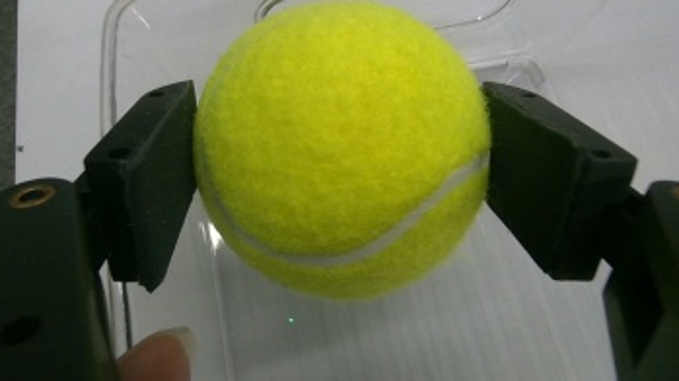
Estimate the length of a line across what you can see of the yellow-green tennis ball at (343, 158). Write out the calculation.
Physical span ≈ 5.6 cm
Edge pixels: (343, 0), (343, 298)
Span in the image = 298 - 0 = 298 px
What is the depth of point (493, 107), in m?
0.095
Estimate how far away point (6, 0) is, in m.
1.028
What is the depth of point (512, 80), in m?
0.178
